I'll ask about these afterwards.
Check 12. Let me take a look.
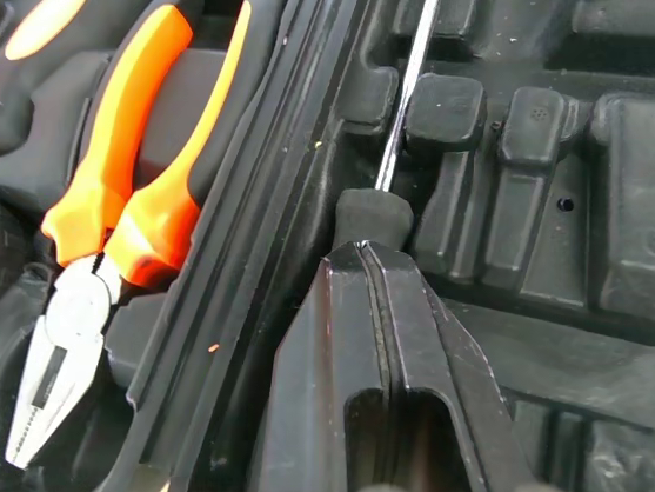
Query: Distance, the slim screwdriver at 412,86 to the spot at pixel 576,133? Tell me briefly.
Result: About 4.1 centimetres apart.
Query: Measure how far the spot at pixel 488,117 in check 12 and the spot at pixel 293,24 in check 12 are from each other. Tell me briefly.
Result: About 5.7 centimetres.
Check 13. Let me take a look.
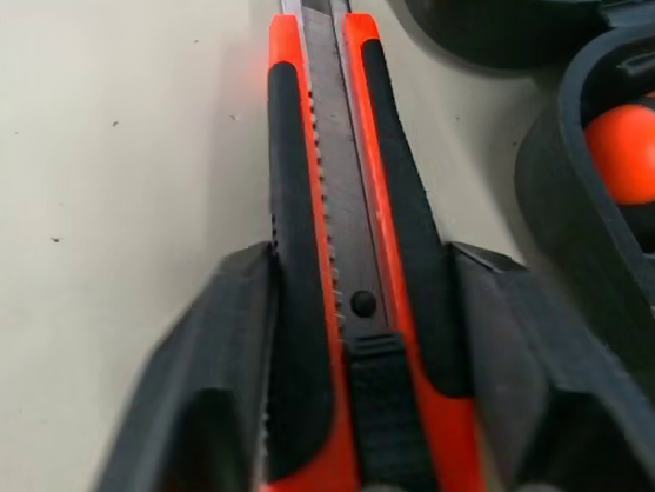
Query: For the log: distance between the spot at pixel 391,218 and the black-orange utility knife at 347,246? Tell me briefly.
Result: Best guess: 1.0 centimetres.
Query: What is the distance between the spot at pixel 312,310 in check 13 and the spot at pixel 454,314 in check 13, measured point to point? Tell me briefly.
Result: About 2.5 centimetres, straight-line.
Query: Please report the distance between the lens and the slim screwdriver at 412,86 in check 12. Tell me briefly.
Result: The slim screwdriver at 412,86 in check 12 sits about 12.1 centimetres away.
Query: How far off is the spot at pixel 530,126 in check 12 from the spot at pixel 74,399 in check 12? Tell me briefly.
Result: About 12.3 centimetres.
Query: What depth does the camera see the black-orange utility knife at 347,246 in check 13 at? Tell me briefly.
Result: The camera is 9.0 centimetres from the black-orange utility knife at 347,246 in check 13.
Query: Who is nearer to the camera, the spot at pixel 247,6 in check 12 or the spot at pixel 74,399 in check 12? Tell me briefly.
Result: I'd say the spot at pixel 74,399 in check 12.
